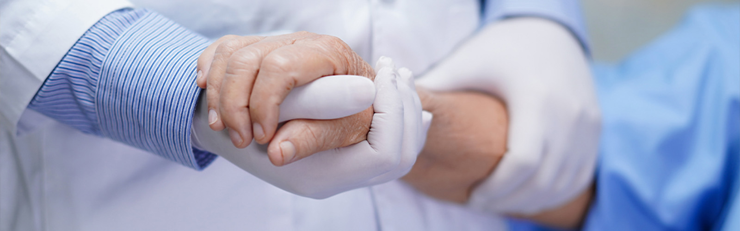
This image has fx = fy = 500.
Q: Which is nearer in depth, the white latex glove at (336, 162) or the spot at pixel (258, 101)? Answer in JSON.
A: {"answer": "spot at pixel (258, 101)"}
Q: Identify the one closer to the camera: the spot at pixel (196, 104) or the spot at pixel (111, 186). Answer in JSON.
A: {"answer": "spot at pixel (196, 104)"}
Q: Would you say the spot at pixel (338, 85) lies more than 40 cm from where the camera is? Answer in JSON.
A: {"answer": false}
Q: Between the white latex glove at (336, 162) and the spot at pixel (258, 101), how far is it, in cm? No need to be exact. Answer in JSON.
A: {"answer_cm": 7}
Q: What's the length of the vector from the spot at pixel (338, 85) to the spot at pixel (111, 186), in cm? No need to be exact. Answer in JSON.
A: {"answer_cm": 25}
